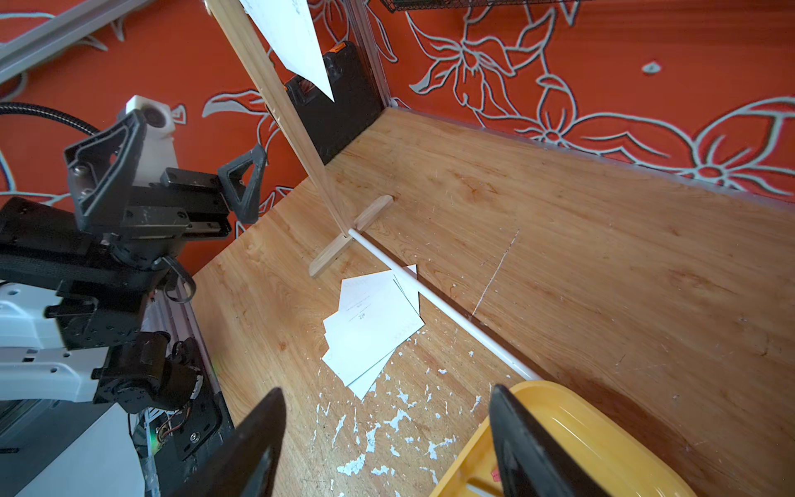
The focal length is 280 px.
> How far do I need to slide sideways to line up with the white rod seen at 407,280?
2.7 cm right.
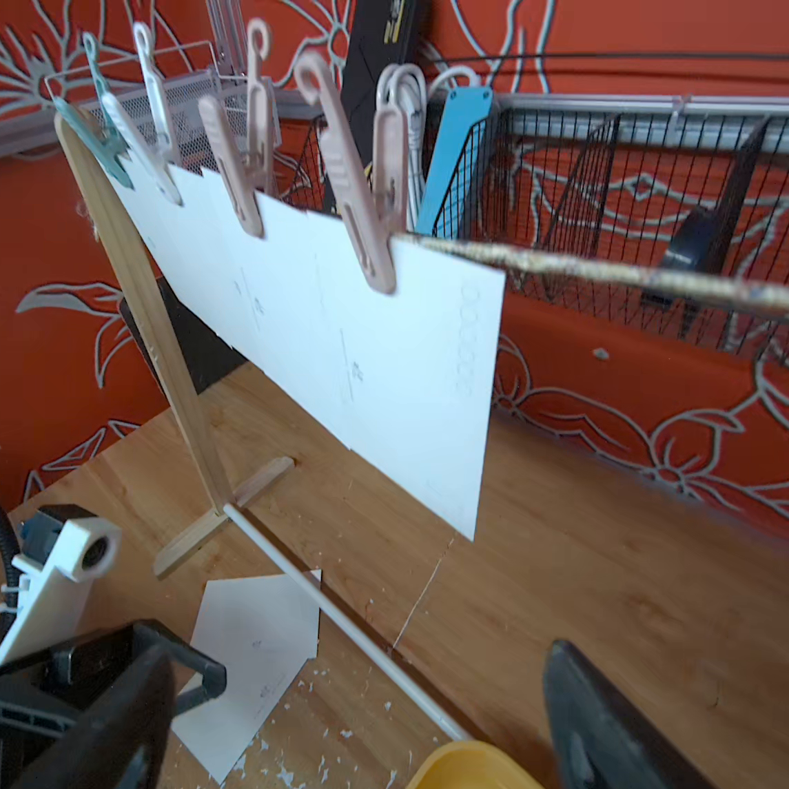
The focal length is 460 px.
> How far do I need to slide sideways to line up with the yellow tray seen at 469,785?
8.9 cm right.
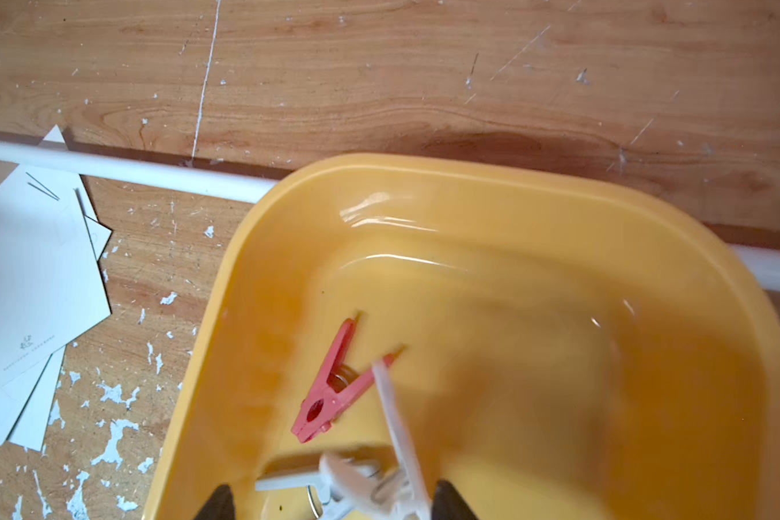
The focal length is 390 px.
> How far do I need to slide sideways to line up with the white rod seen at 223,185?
6.3 cm left.
